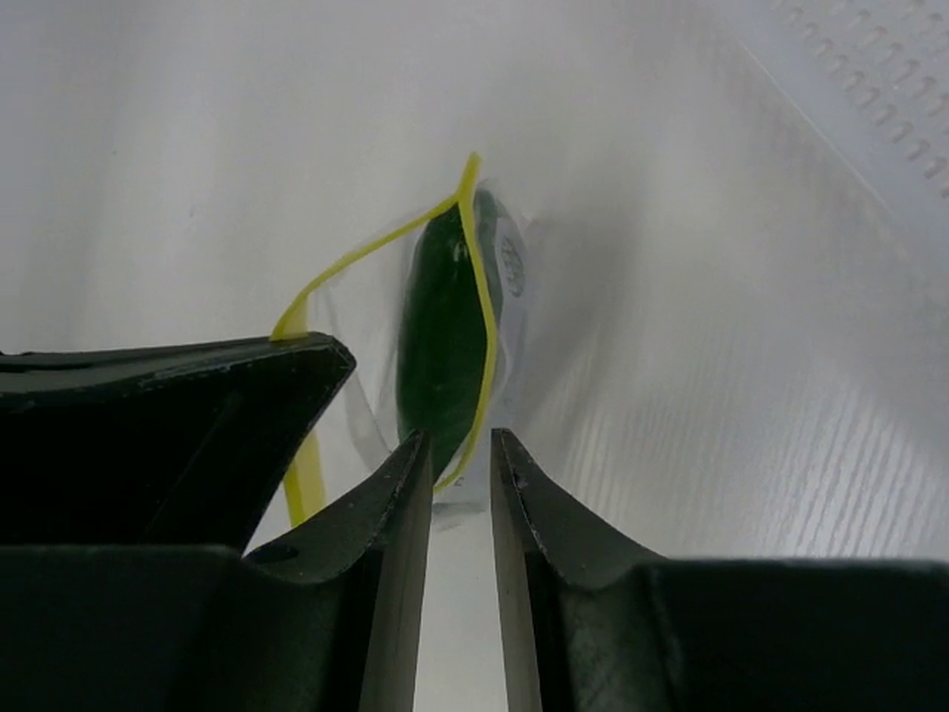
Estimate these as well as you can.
The distance from the camera to the dark green fake food seen at (442, 340) comes out to 189 mm.
The off-center distance of the dark green fake food seen at (442, 340) from the gripper centerline is 6 mm to the left.
